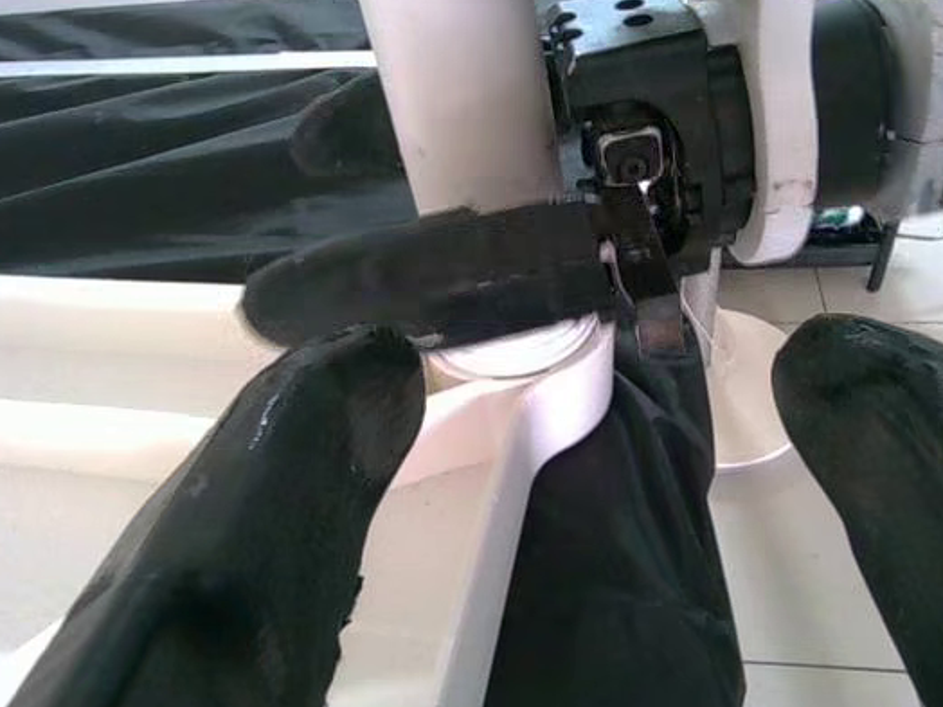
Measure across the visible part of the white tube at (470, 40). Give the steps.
Real span: about 3.2 cm
Edges: (376, 55), (535, 30)
Apparent span = sqrt((535 - 376)^2 + (55 - 30)^2) = 161 px
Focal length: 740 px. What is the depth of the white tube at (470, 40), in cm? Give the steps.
Distance = focal length * real span / apparent span = 740 * 3.2 / 161 = 14.7 cm
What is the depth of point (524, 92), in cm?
14.6
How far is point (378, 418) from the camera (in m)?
0.089
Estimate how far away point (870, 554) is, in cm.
8.1
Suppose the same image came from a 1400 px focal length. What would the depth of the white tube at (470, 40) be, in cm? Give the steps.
Distance = focal length * real span / apparent span = 1400 * 3.2 / 161 = 27.8 cm
